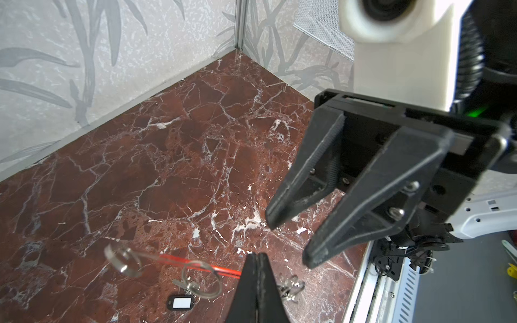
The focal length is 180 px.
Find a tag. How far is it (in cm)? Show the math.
Location: (178, 302)
Edges: (166, 302), (194, 302)
Span in the image = 194 - 166 = 28 px
Physical span: about 4.9 cm
Depth = focal length * physical span / span in the image = 180 * 4.9 / 28 = 31.5 cm
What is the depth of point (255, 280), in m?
0.07
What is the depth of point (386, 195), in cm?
8.7
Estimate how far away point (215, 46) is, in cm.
70.2
